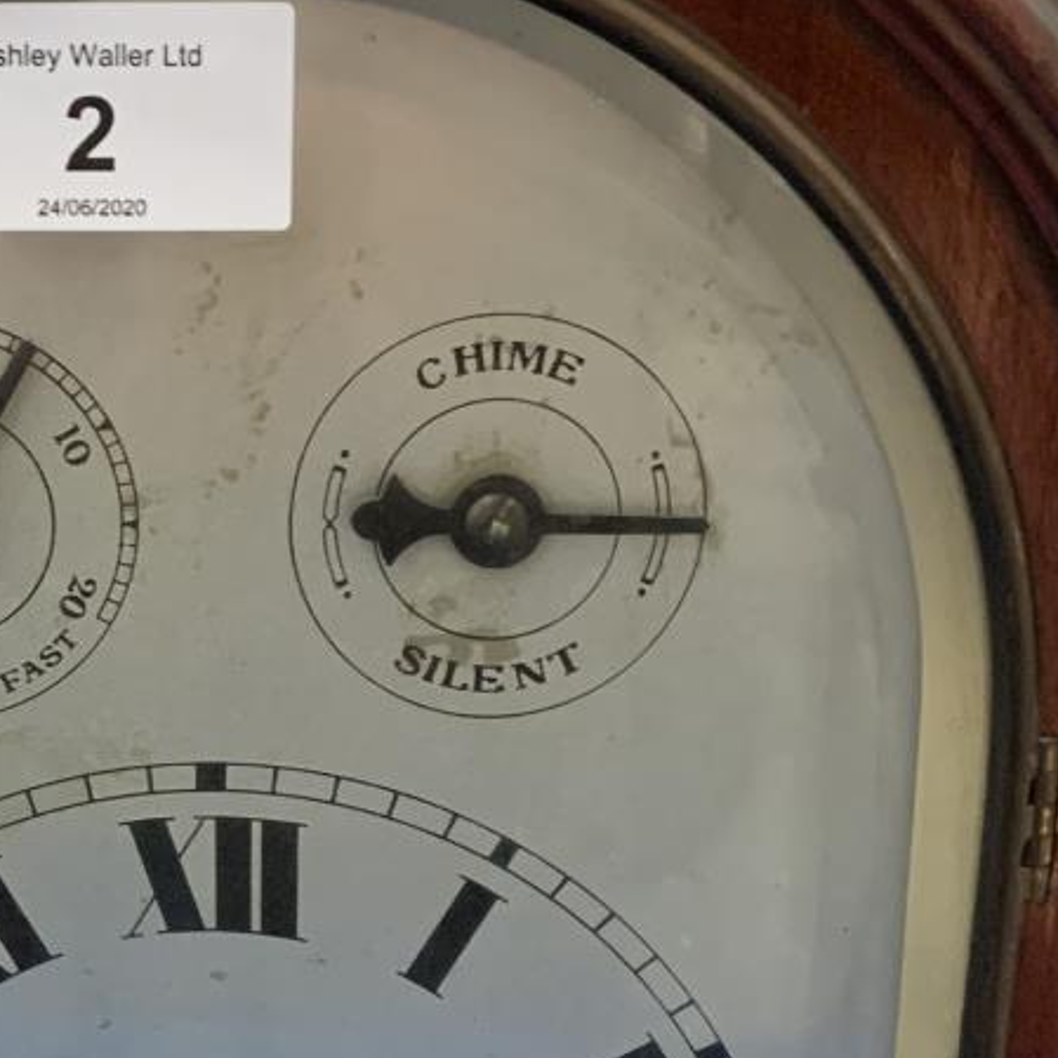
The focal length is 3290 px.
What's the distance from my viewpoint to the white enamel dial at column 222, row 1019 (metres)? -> I'd estimate 0.409 m.
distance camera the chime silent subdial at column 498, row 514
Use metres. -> I'd estimate 0.381 m.
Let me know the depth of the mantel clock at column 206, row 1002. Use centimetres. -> 40.8 cm or so.
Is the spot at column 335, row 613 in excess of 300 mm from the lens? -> yes
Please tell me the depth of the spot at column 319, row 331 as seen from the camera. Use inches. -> That's 14.9 in.
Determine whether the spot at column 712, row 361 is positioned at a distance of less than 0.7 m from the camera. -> yes
